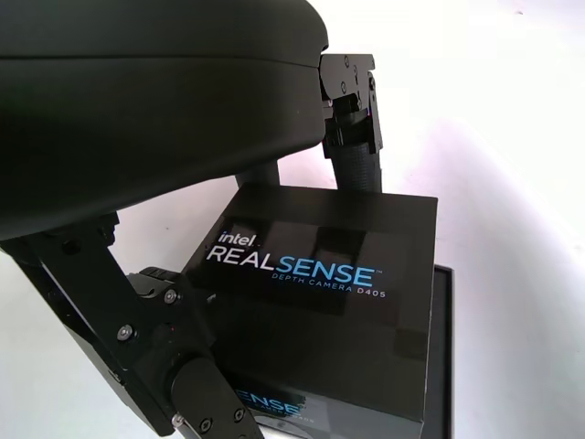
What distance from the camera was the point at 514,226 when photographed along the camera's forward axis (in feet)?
0.769

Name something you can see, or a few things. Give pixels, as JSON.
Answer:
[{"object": "lid", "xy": [319, 274]}]
